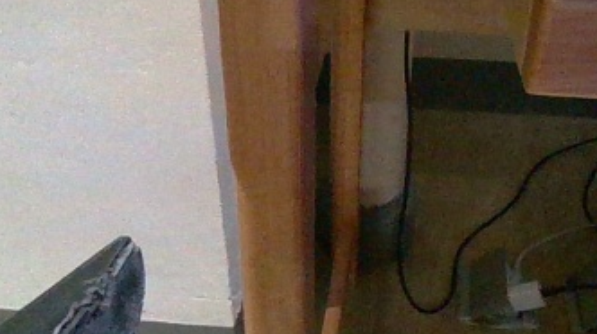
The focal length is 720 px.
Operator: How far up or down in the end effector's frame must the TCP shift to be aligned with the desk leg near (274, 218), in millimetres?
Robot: It's 165 millimetres down.
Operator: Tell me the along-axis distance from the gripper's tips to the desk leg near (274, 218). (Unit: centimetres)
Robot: 22.5 centimetres forward.
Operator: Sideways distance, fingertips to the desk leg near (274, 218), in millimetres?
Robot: Around 55 millimetres to the left.
